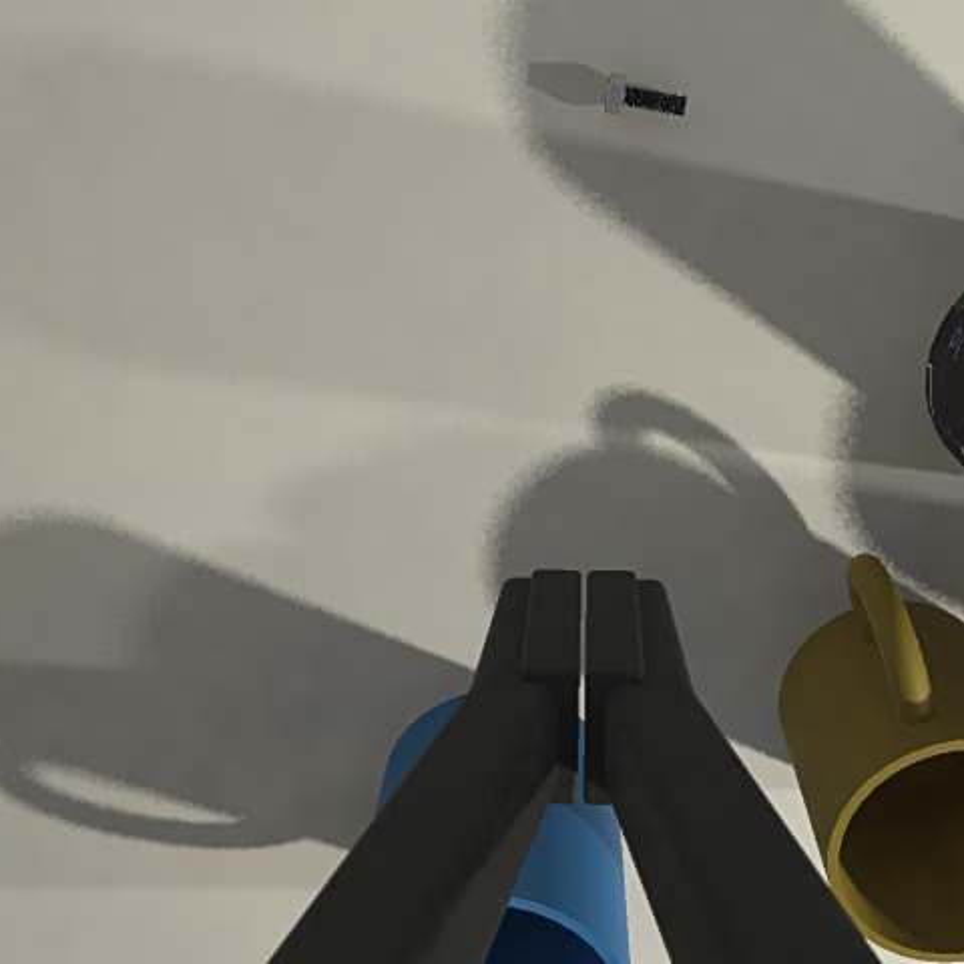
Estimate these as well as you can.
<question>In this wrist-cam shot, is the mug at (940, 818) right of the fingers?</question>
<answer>Yes.</answer>
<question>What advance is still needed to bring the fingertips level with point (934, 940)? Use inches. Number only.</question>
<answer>4.9</answer>
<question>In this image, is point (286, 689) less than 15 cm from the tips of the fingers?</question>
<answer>No.</answer>
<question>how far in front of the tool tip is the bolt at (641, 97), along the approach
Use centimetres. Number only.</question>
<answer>19.2</answer>
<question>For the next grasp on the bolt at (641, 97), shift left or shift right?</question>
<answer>right</answer>
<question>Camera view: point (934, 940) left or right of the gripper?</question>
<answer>right</answer>
